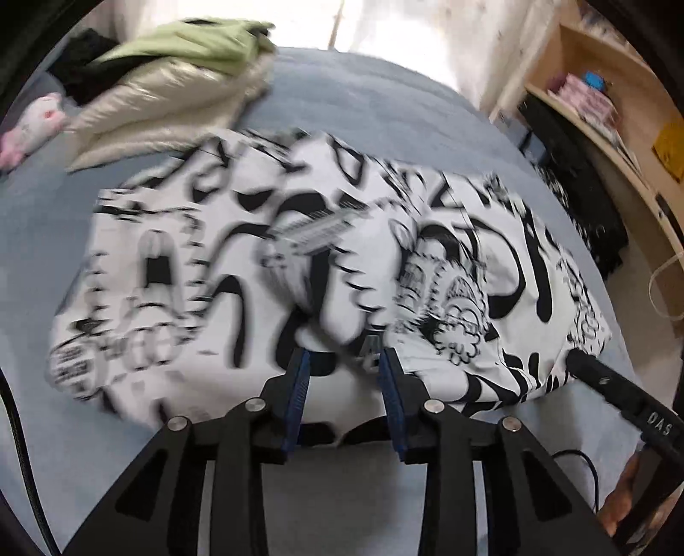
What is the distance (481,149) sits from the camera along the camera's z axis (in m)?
0.412

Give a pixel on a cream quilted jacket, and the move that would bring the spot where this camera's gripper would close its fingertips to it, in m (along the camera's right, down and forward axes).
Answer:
(170, 107), offset (-0.193, -0.245, 0.065)

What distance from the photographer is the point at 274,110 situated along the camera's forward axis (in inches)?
11.39

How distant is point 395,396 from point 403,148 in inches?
13.17

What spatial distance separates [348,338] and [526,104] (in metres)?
1.209

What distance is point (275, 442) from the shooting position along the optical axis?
0.065 meters

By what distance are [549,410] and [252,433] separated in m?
0.258

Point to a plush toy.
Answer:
(38,119)

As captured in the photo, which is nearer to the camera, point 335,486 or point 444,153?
point 335,486

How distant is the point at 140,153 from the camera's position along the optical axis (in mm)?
201

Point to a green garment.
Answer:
(200,43)

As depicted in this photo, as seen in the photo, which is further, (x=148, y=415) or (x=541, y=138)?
(x=541, y=138)

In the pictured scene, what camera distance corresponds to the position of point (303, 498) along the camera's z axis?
11.0 centimetres

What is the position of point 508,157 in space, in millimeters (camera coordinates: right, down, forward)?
(377, -304, 447)

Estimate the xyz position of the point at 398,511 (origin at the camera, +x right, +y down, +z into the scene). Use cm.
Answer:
(3.4, 12.9, 11.1)

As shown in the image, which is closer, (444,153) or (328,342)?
(328,342)

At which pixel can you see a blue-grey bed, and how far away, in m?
[384, 107], 0.384 m

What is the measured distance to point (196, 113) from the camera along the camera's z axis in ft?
0.737

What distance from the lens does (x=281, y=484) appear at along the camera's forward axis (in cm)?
11.2

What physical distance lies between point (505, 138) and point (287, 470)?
82.2 centimetres

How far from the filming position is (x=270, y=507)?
103mm
